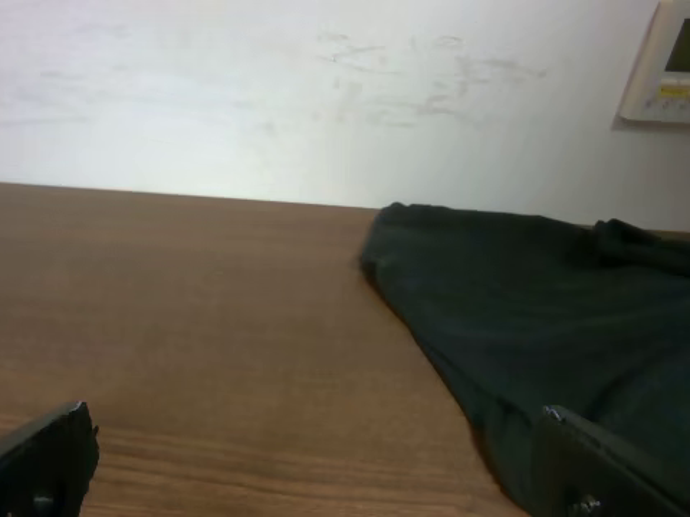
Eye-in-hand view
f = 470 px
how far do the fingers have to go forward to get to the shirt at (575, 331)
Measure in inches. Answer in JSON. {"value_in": 10.0}
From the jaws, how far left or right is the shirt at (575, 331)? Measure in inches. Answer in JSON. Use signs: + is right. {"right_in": 8.5}
